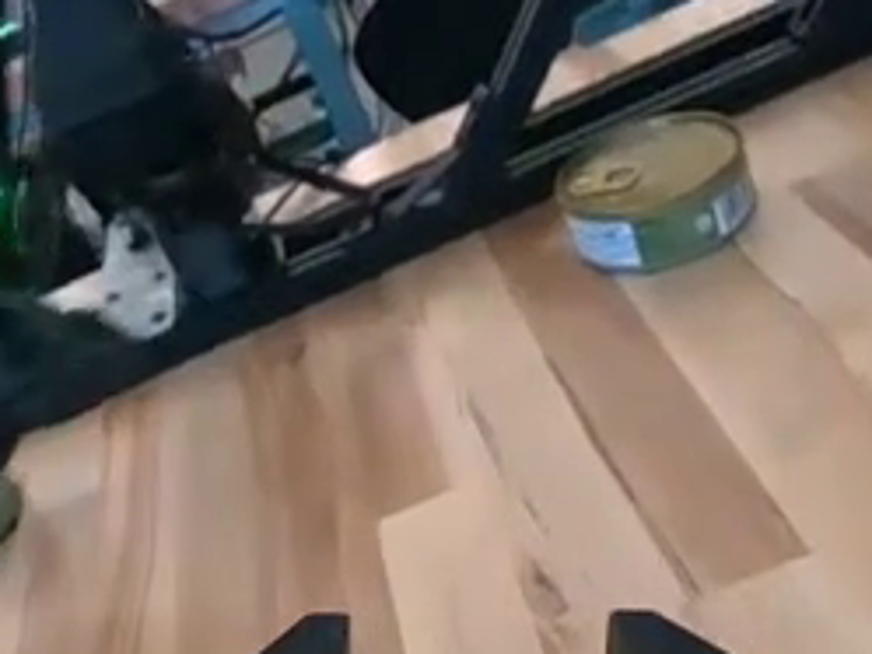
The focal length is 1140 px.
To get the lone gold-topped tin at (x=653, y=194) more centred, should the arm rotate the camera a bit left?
no

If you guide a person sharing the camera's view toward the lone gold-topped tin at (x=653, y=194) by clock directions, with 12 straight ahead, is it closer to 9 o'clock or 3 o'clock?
3 o'clock

